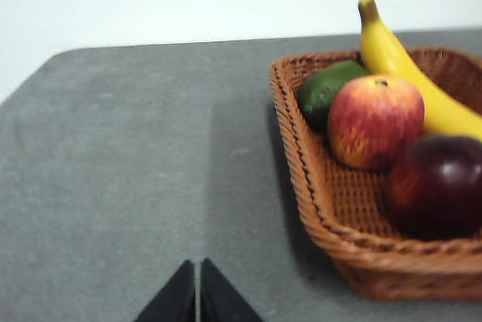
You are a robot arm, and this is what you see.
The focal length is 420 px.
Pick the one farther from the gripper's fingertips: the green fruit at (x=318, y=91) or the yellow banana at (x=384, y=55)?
the yellow banana
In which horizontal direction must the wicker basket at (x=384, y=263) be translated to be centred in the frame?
left
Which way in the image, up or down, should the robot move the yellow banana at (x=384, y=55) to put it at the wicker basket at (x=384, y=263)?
down
